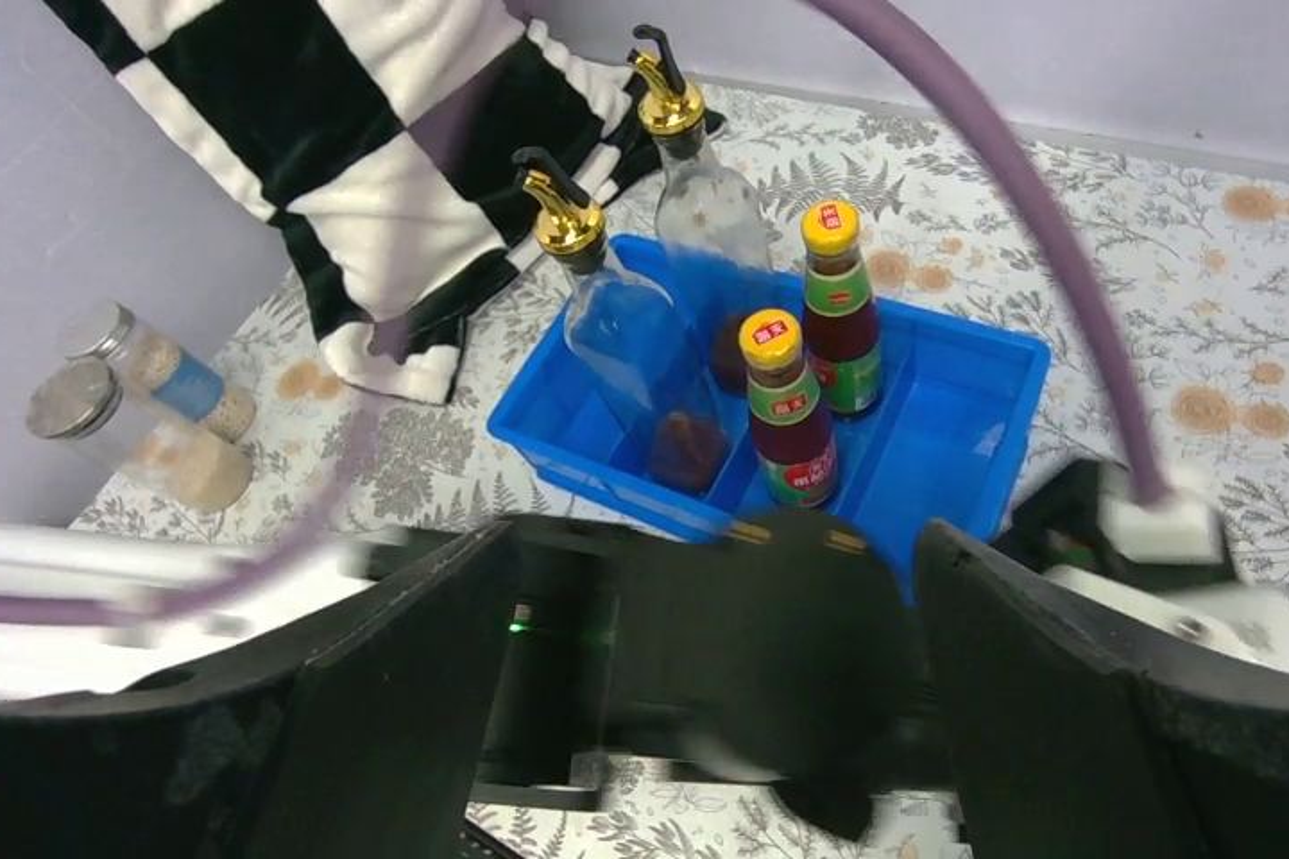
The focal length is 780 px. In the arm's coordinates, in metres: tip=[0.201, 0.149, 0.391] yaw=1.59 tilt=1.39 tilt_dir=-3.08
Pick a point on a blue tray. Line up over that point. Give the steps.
Blue tray: at (933, 451)
Going straight down, the gripper lands at: (745, 589)
Offset right in the picture: about 0.078 m
Offset up in the picture: about 0.210 m
Picture right, in the arm's axes = (cos(yaw), sin(yaw)) = (cos(1.59), sin(1.59)) = (-0.019, 1.000)
Picture up, in the arm's axes = (-sin(yaw), cos(yaw)) = (-1.000, -0.019)
Move = offset right * picture right + offset up * picture up = 0.078 * (-0.019, 1.000) + 0.210 * (-1.000, -0.019) = (-0.211, 0.074) m
New position = tip + move = (0.201, 0.149) + (-0.211, 0.074) = (-0.010, 0.223) m
Length of the move = sqrt((-0.211)^2 + 0.074^2) = 0.224 m
Lined up before moving (within 0.02 m)? 0.224 >= 0.02, so no
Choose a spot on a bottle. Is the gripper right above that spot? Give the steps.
Bottle: at (627, 331)
Going straight down, the gripper lands at: (745, 589)
Offset right in the picture: about -0.092 m
Offset up in the picture: about 0.204 m
Picture right, in the arm's axes = (cos(yaw), sin(yaw)) = (cos(1.59), sin(1.59)) = (-0.019, 1.000)
Picture up, in the arm's axes = (-sin(yaw), cos(yaw)) = (-1.000, -0.019)
Move = offset right * picture right + offset up * picture up = -0.092 * (-0.019, 1.000) + 0.204 * (-1.000, -0.019) = (-0.202, -0.096) m
New position = tip + move = (0.201, 0.149) + (-0.202, -0.096) = (-0.001, 0.053) m
Length of the move = sqrt((-0.202)^2 + (-0.096)^2) = 0.224 m
Lined up (within 0.02 m)? 0.224 >= 0.02, so no
